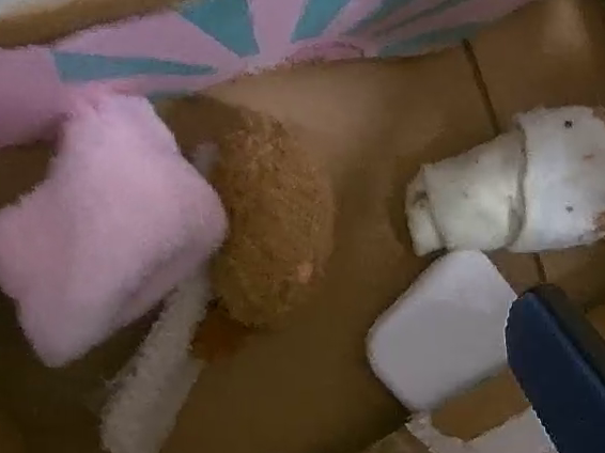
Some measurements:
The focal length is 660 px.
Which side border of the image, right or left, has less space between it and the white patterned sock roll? right
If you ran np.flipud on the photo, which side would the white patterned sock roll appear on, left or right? right
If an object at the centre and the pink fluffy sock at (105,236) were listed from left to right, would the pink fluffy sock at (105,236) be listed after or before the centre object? before
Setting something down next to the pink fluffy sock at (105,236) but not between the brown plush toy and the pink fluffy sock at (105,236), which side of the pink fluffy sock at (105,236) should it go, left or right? left
